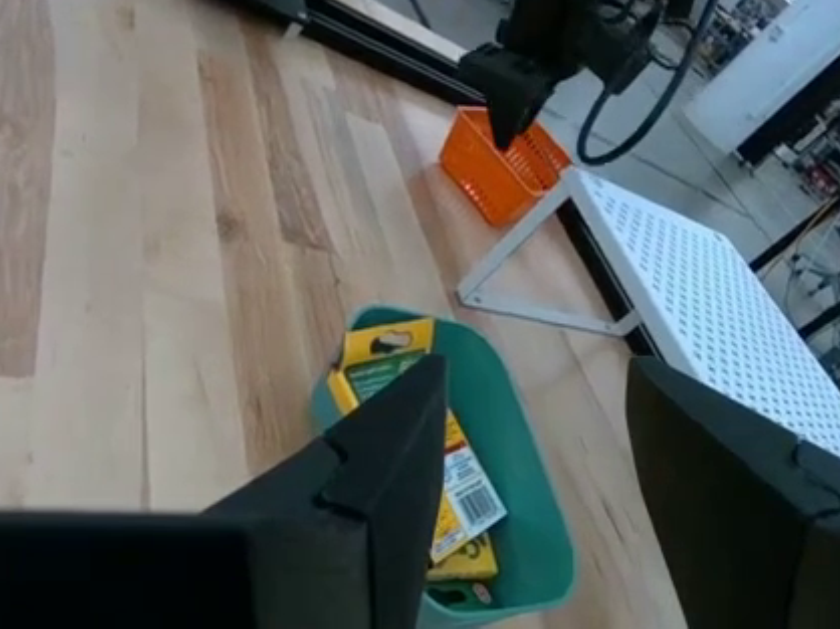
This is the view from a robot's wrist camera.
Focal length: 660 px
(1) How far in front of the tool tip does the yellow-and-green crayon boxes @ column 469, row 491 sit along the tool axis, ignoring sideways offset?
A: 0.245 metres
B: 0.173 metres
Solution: B: 0.173 metres
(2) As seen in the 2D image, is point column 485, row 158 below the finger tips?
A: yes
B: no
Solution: B: no
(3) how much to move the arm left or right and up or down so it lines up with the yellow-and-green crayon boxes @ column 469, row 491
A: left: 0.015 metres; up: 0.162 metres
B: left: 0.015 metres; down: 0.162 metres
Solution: B: left: 0.015 metres; down: 0.162 metres
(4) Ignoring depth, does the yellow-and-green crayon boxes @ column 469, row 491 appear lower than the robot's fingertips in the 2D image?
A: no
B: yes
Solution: B: yes
